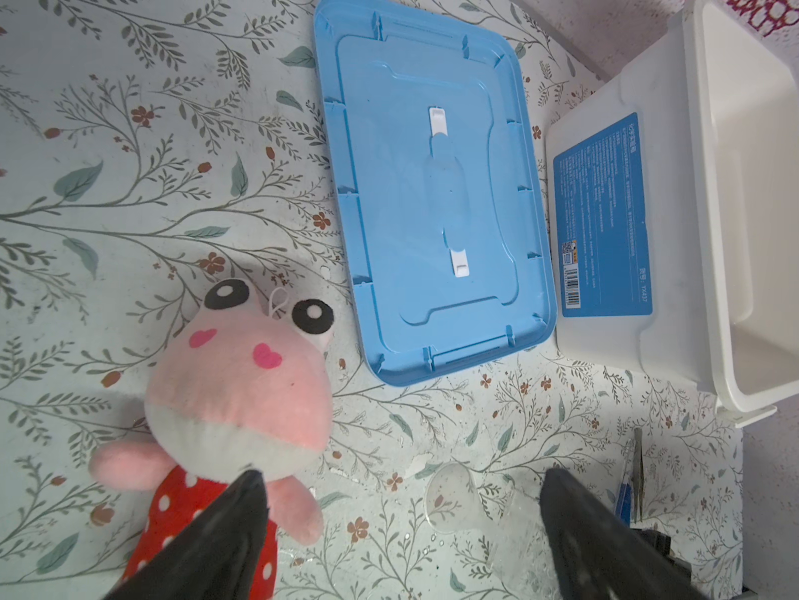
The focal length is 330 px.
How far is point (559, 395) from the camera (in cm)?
41.3
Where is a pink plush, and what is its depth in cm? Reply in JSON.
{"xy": [239, 388], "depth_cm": 18.0}
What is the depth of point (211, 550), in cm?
7.1
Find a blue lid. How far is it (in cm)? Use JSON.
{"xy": [422, 84], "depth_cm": 34.2}
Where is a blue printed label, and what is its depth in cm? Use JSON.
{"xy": [599, 176], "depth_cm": 35.4}
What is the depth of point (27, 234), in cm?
20.7
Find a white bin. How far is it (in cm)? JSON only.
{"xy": [752, 357], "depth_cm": 37.8}
